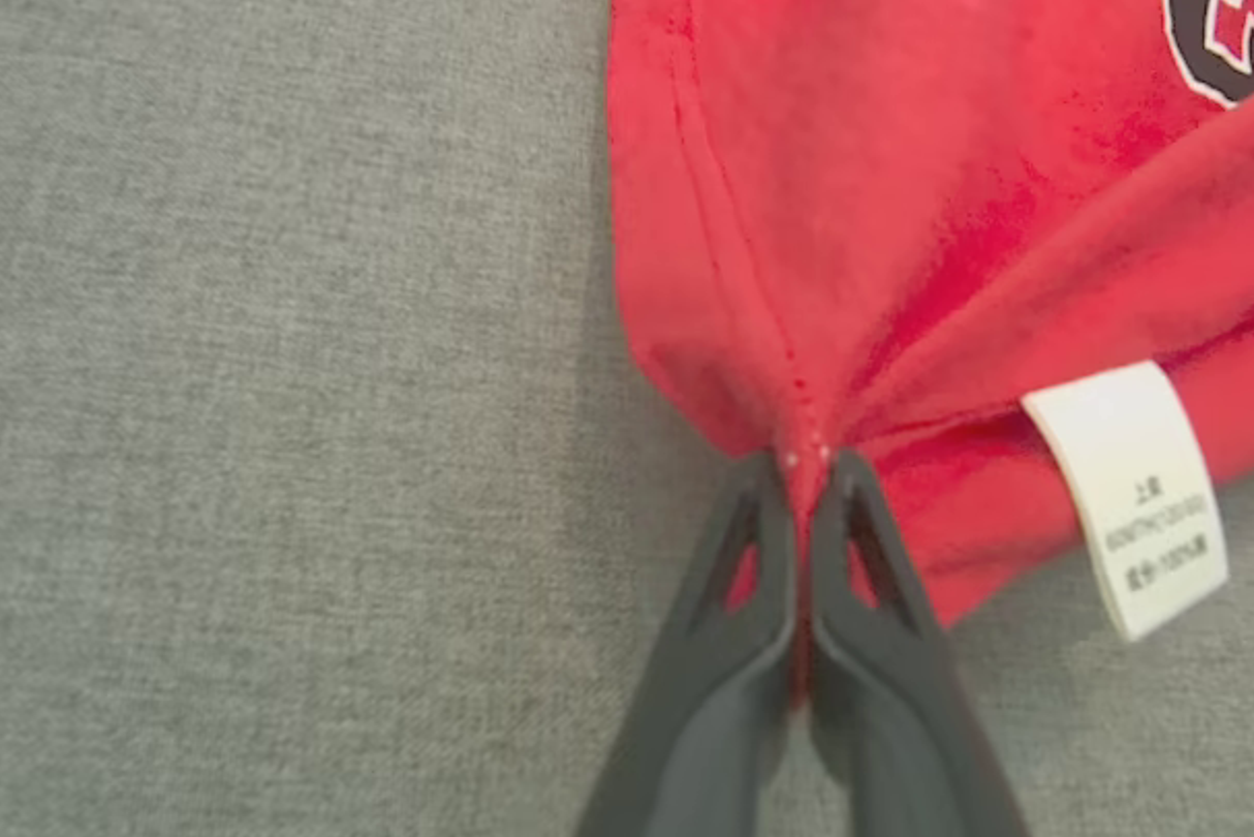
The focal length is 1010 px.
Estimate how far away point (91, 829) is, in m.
0.11
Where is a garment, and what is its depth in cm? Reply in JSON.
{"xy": [1040, 141], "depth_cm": 20.0}
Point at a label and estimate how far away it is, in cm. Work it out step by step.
Position in the image: (1112, 420)
Opposite edges: (1091, 376), (1185, 607)
Apparent size = √((1185 - 1091)² + (607 - 376)²) = 249 px
True size ≈ 3.8 cm
Depth = focal length · true size / apparent size = 1010 · 3.8 / 249 = 15.4 cm
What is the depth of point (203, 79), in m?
0.17
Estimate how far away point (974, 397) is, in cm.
15.4
